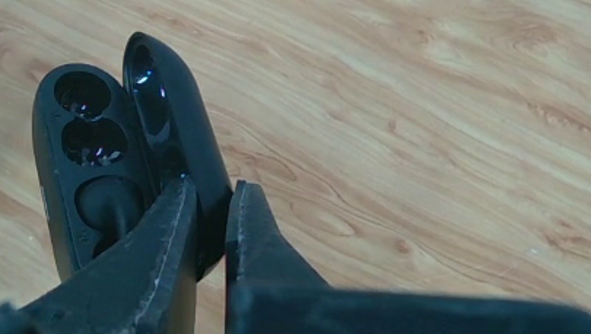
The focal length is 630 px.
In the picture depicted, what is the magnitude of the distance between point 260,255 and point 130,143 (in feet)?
0.22

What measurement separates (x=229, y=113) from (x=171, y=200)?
1.036 ft

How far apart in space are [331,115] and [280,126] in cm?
3.6

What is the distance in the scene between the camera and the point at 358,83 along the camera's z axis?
1.477ft

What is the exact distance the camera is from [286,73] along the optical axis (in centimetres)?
44.9

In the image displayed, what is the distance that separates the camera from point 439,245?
1.364 ft

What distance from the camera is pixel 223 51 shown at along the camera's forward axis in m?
0.45

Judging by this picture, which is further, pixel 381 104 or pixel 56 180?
pixel 381 104

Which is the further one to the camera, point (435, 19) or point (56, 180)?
point (435, 19)

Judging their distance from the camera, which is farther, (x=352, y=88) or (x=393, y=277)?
(x=352, y=88)

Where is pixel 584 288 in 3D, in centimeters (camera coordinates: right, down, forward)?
(17.8, 7.4, 41.4)

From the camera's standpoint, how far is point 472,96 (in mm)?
453

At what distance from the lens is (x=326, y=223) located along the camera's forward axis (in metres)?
0.41

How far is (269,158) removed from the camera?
0.43 m

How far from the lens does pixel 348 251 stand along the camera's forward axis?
16.14 inches

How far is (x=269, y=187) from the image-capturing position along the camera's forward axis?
0.42 m

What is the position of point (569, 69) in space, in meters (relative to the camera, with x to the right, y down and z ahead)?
(0.195, -0.071, 0.466)

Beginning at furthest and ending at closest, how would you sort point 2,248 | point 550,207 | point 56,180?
point 550,207 → point 2,248 → point 56,180

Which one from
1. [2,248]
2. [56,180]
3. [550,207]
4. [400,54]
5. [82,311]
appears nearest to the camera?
[82,311]

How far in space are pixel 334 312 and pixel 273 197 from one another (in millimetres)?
384

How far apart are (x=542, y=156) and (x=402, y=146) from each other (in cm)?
9.4

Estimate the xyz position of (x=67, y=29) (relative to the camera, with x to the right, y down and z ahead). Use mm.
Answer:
(-171, -103, 449)

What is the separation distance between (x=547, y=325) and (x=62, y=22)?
471 millimetres
